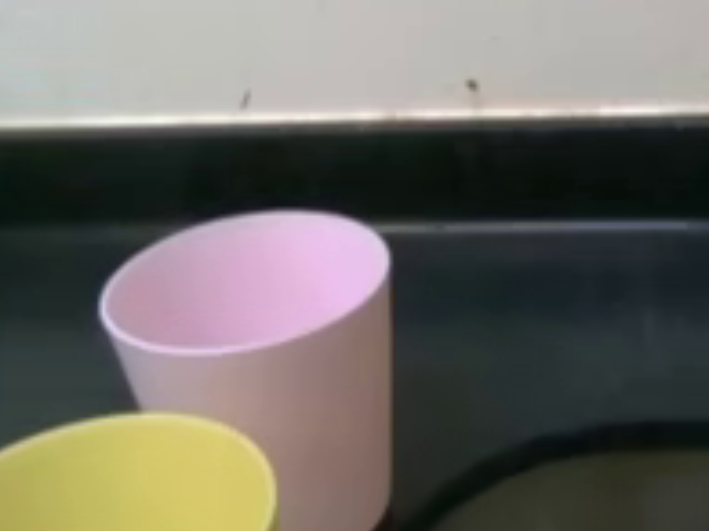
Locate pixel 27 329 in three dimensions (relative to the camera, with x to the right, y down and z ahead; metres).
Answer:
(-0.122, 0.024, 0.489)

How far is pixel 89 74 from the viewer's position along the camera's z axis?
54.2cm

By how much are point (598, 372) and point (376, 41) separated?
0.595ft

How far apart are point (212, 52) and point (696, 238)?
220 mm

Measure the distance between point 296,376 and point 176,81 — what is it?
258 mm

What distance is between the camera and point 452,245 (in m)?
0.497

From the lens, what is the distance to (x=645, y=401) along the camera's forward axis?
383mm

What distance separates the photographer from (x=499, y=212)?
0.507 metres

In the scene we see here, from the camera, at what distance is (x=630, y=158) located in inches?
19.00

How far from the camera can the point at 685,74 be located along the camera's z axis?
47.8 centimetres

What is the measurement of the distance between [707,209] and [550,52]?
0.304 feet

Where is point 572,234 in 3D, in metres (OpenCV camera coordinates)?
(0.092, -0.013, 0.491)

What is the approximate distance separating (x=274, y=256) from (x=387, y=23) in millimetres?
174

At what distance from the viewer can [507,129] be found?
1.612ft

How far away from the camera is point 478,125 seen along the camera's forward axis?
49.6 cm

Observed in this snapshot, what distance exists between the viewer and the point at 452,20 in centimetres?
49.1

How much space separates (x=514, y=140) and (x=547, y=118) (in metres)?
0.017

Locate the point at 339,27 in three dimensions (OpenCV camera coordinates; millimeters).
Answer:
(-4, -100, 505)
